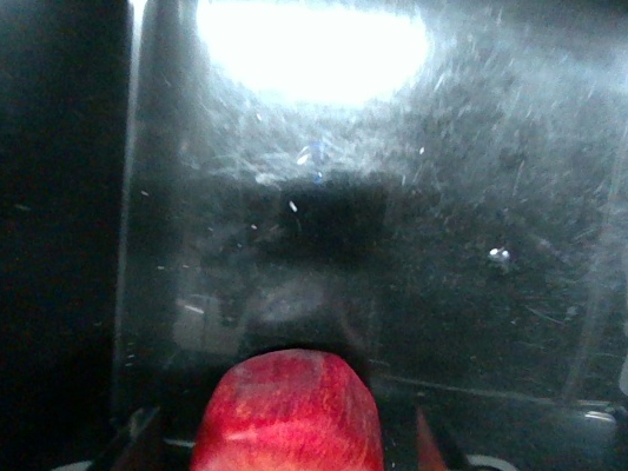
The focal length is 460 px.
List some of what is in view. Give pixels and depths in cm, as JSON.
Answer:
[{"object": "apple", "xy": [286, 442], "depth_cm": 13.6}]

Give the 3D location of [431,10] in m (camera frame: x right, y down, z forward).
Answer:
(0.041, -0.079, 0.160)

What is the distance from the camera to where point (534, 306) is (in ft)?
0.603

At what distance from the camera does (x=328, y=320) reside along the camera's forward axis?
188mm

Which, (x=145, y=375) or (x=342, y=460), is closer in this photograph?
(x=342, y=460)

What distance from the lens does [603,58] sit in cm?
16.2

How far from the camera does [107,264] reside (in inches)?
6.92

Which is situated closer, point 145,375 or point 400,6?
point 400,6

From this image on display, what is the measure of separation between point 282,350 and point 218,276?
4.1cm

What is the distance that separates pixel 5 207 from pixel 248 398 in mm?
91

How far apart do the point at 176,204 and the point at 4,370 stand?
3.10 inches

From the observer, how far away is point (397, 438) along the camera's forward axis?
20.0 centimetres

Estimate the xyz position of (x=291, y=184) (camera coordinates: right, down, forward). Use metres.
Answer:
(-0.009, -0.020, 0.176)

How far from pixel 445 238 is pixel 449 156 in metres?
0.032

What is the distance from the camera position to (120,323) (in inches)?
7.48

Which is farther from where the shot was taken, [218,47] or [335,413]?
[218,47]

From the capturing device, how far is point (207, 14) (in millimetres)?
163

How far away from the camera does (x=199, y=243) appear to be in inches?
7.17
